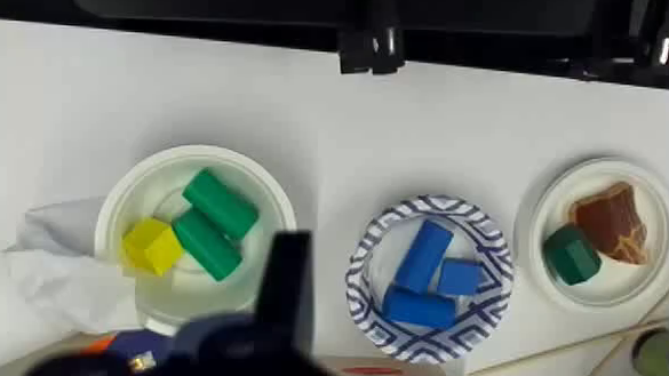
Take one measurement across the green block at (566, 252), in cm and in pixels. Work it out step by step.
True size ≈ 5.1 cm
Endpoints: (553, 233), (586, 279)
Size in pixels = sqrt((586 - 553)^2 + (279 - 233)^2) = 57 px
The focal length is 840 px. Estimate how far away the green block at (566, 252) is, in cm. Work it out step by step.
Distance from the camera = focal length * true size / size in pixels = 840 * 5.1 / 57 = 75.2 cm
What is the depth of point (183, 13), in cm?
60.9
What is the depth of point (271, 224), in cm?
69.4
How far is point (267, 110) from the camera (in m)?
0.71
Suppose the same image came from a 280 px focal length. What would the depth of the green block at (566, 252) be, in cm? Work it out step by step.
Distance from the camera = focal length * true size / size in pixels = 280 * 5.1 / 57 = 25.1 cm
